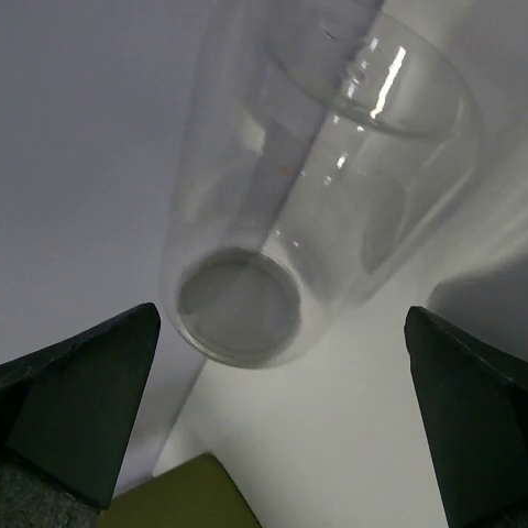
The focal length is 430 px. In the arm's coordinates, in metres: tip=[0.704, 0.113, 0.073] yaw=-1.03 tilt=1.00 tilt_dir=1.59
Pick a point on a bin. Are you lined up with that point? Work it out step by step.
Bin: at (183, 496)
Where the gripper would land if it went straight down: (358, 286)
Offset right in the picture ~ -0.156 m
Offset up in the picture ~ -0.266 m
Picture right, in the arm's axes = (cos(yaw), sin(yaw)) = (cos(-1.03), sin(-1.03)) = (0.515, -0.857)
Picture up, in the arm's axes = (-sin(yaw), cos(yaw)) = (0.857, 0.515)
Move = offset right * picture right + offset up * picture up = -0.156 * (0.515, -0.857) + (-0.266) * (0.857, 0.515) = (-0.308, -0.003) m
Goal = tip + move = (0.704, 0.113) + (-0.308, -0.003) = (0.396, 0.110) m
Distance to move = sqrt((-0.308)**2 + (-0.003)**2) = 0.308 m
Lined up (within 0.02 m)? 0.308 >= 0.02, so no
